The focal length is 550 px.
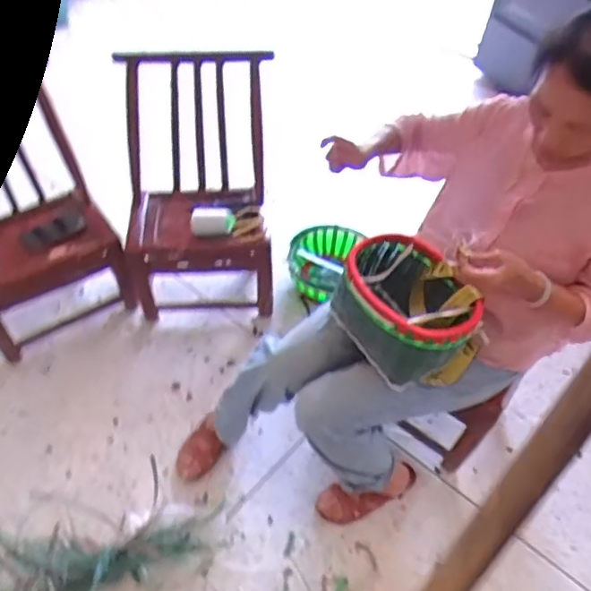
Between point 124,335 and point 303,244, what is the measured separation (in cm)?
61.8

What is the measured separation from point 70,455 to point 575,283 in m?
1.199

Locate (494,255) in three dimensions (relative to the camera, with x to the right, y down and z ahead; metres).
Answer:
(0.331, -0.066, 0.919)

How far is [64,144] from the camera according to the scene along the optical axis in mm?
1437

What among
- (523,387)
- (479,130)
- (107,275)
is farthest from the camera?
(107,275)

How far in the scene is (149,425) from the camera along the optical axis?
139.9cm

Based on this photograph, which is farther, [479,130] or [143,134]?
[143,134]

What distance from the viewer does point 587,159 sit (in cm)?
95.2

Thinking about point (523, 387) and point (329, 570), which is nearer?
point (329, 570)

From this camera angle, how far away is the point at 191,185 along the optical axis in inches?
67.05

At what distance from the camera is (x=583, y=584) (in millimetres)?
1213

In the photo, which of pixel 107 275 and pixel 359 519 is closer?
pixel 359 519

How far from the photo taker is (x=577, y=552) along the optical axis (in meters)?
1.251

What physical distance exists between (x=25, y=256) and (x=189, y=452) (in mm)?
775

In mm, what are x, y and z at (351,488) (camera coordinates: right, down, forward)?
(119, 411, 1179)

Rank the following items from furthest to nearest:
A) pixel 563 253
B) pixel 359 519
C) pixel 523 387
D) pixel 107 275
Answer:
pixel 107 275 → pixel 523 387 → pixel 359 519 → pixel 563 253

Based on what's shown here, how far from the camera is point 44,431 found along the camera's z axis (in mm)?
1416

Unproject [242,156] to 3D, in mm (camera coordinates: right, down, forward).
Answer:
(-161, -420, 1670)

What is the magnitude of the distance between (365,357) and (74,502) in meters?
0.788

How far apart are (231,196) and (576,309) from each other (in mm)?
971

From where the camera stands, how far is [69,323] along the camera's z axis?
1.653m

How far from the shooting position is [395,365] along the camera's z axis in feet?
3.318

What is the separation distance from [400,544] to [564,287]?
0.680 metres
